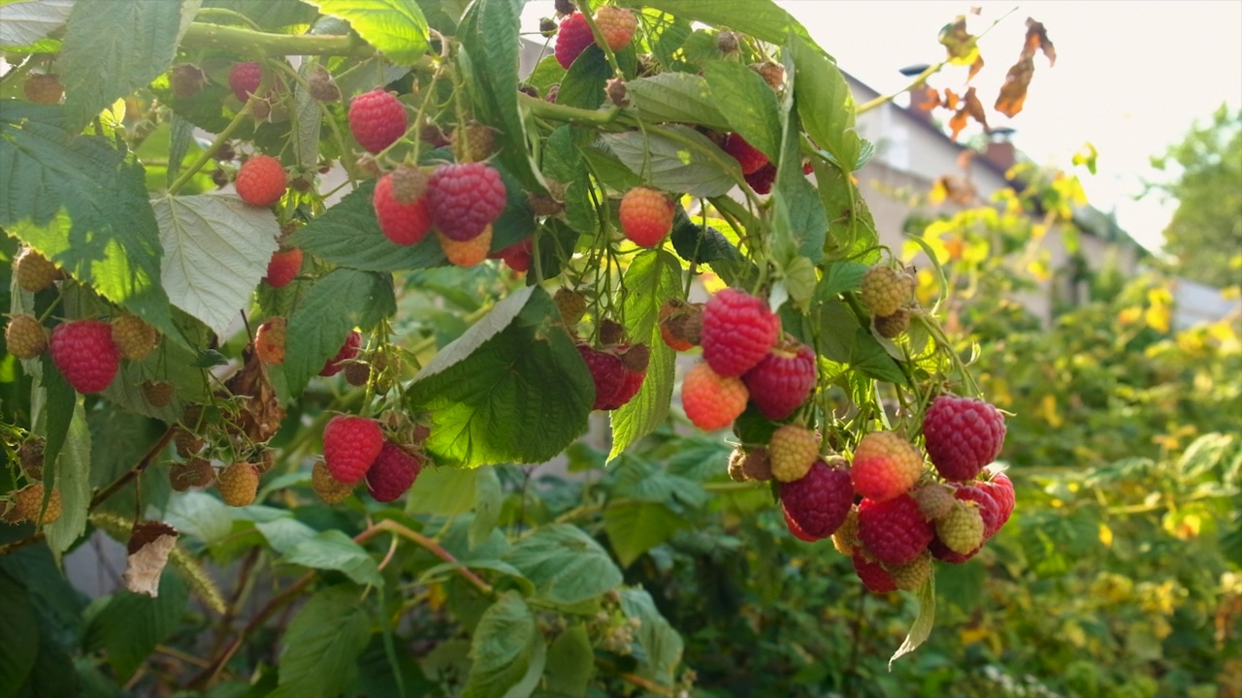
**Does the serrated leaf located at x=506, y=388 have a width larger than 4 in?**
no

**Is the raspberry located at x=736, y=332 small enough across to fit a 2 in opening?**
yes

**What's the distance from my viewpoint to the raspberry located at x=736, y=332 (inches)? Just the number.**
15.6

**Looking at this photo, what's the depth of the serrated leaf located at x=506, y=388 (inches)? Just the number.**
17.6

